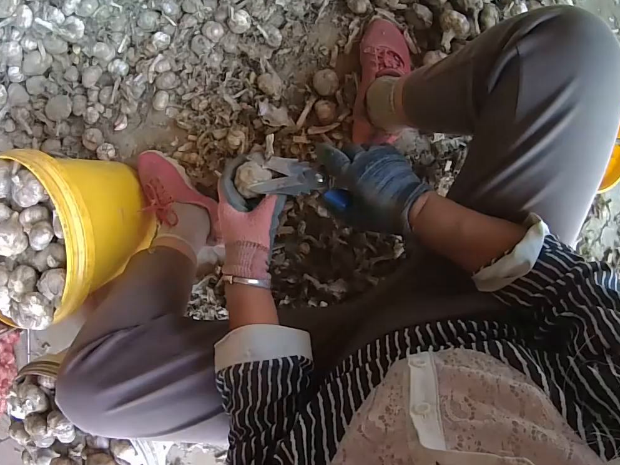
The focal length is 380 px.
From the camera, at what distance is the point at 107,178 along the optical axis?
606 millimetres

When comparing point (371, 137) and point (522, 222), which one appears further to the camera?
point (371, 137)

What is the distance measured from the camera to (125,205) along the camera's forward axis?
2.063 ft

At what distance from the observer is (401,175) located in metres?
0.439

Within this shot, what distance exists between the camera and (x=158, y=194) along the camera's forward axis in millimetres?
672

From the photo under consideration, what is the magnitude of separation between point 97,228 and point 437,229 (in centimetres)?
47.2

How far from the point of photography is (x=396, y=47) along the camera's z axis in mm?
628

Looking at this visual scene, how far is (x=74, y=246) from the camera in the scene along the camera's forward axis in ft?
1.509

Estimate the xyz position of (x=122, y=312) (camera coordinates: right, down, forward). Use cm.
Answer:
(-24.7, 10.9, 46.2)

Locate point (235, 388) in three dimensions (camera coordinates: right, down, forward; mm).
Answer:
(-80, 179, 407)

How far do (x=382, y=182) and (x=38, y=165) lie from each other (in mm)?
471

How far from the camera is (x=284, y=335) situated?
424 mm

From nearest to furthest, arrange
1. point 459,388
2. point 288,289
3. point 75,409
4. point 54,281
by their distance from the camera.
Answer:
point 459,388 → point 75,409 → point 54,281 → point 288,289

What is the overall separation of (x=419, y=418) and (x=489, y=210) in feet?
0.835

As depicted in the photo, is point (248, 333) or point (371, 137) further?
point (371, 137)

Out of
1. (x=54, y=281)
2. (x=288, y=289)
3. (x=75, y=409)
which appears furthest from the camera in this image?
(x=288, y=289)

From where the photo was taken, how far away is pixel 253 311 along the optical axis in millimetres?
437

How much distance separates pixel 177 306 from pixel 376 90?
473 millimetres

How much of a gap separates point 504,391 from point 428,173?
527mm

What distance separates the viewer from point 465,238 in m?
0.391

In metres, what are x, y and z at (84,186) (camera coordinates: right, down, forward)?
(-0.340, -0.072, 0.508)

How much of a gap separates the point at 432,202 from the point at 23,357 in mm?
1125

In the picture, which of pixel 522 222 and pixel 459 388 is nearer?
pixel 459 388
